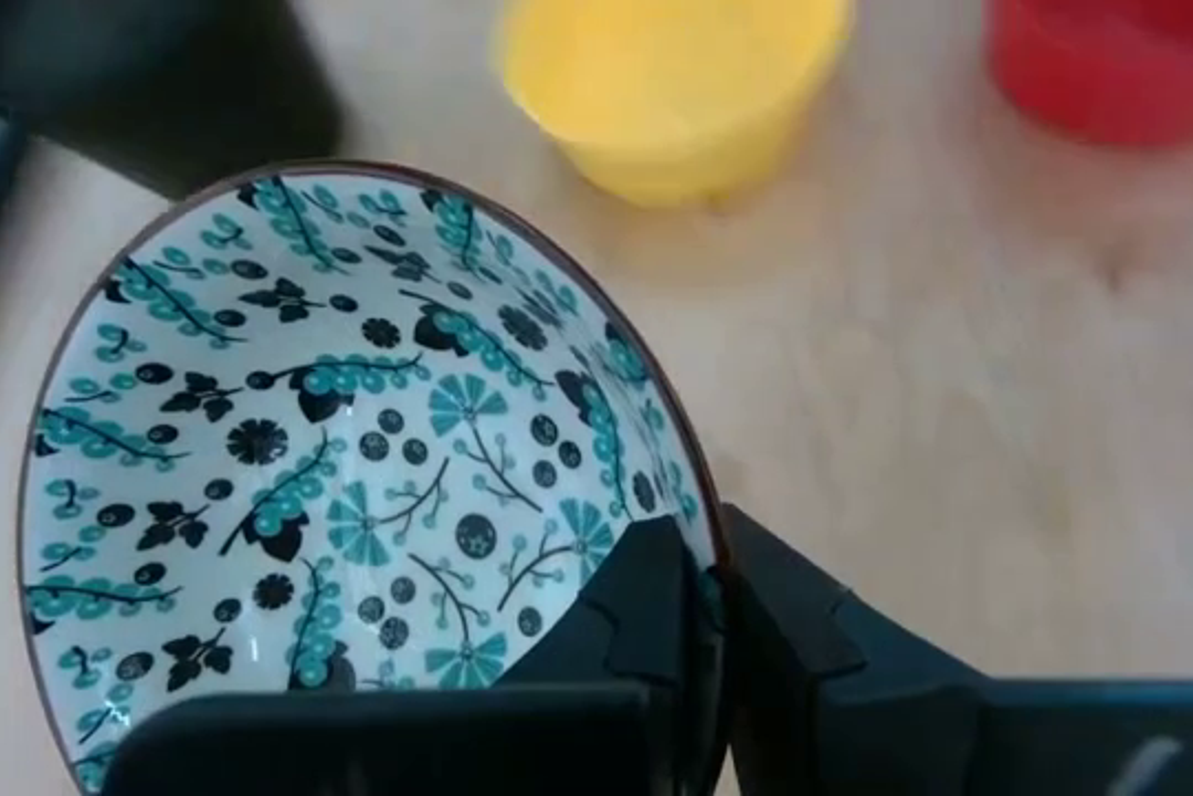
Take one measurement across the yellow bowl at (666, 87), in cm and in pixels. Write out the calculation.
Real size ≈ 9.7 cm
Edges: (518, 102), (809, 102)
Apparent size = 809 - 518 = 291 px
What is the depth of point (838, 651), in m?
0.063
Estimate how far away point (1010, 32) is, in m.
0.232
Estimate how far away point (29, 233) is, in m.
0.342
